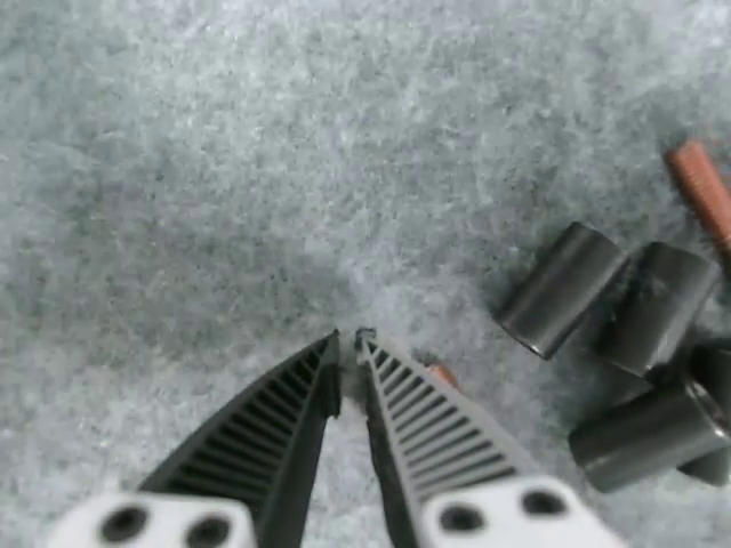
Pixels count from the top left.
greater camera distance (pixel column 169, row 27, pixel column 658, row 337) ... pixel column 169, row 27
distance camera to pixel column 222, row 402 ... 0.15 metres
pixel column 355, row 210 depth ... 0.15 metres
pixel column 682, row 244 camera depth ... 0.14 metres
